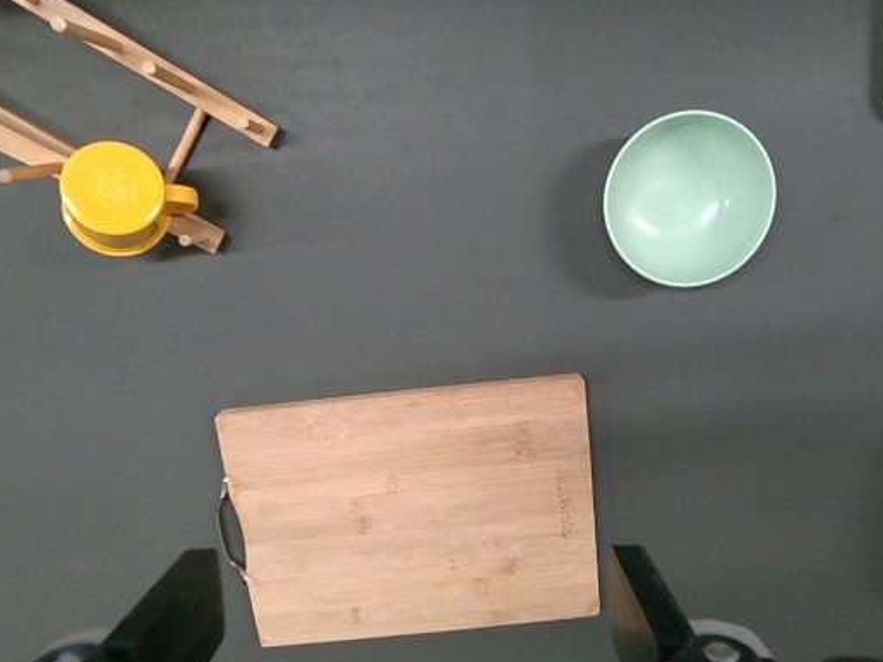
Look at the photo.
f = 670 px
Would the green bowl make it through a 7 centimetres-wide passage? no
Tell me the width of the wooden cutting board in the real world. Use centimeters. 32.4 centimetres
Not the pixel distance, the real one: how far is the wooden cutting board at x=429, y=510 from the green bowl at x=688, y=198? Use centimeters. 35.6 centimetres
